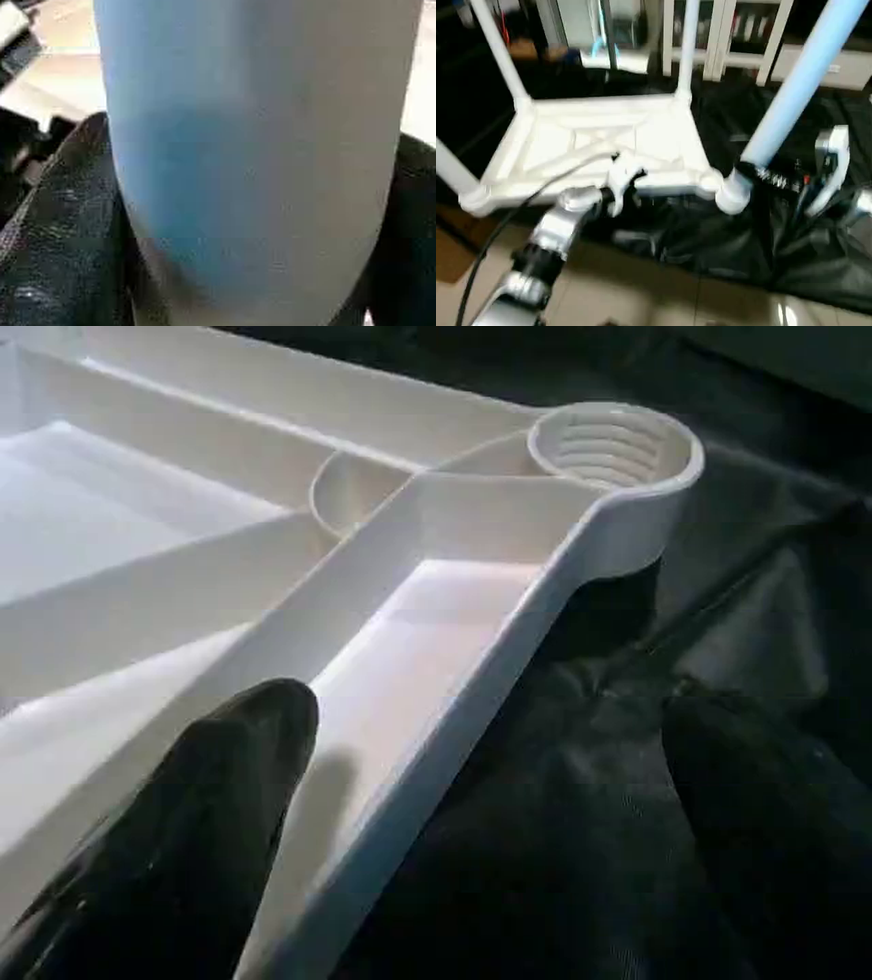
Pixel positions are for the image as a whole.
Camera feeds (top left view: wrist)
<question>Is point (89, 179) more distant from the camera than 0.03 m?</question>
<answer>Yes</answer>
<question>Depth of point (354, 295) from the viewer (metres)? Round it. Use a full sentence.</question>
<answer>The estimated depth of point (354, 295) from the camera is 0.08 m.</answer>
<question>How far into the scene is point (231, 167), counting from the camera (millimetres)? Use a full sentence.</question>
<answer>The range from the camera to point (231, 167) is 61 mm.</answer>
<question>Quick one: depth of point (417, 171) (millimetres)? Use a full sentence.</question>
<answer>From the viewpoint of this photo, point (417, 171) is 78 mm away.</answer>
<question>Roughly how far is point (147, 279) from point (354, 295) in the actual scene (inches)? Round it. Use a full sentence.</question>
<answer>Measured in 3D, the distance from point (147, 279) to point (354, 295) is 1 in.</answer>
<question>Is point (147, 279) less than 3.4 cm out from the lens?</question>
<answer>No</answer>
